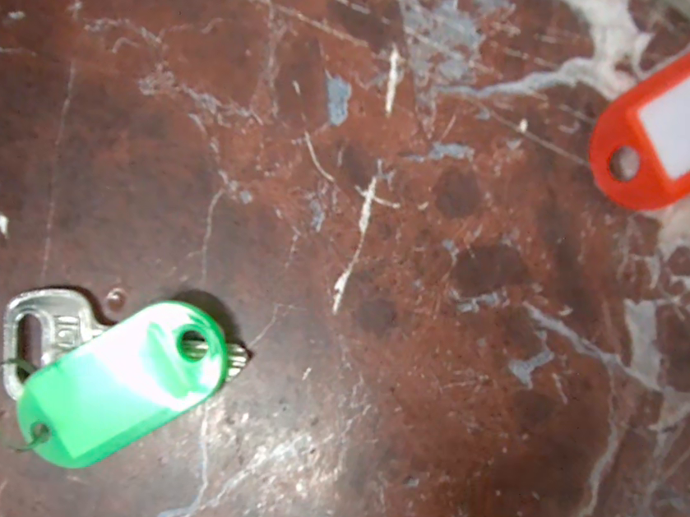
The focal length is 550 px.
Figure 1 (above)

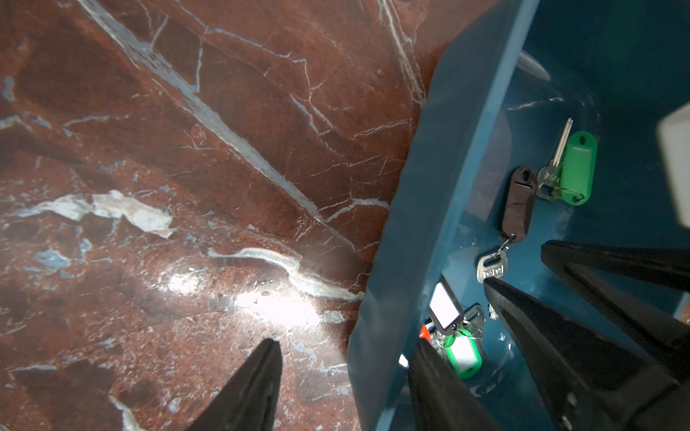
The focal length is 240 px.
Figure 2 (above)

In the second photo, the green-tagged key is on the right.
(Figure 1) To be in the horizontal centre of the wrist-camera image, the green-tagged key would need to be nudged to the right.
